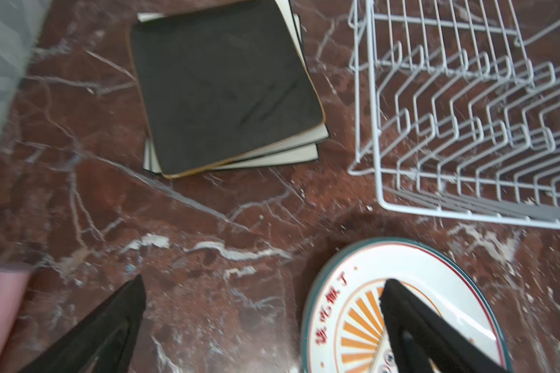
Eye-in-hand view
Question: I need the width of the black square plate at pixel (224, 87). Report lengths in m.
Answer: 0.209

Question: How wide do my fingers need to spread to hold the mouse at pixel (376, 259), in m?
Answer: Not visible

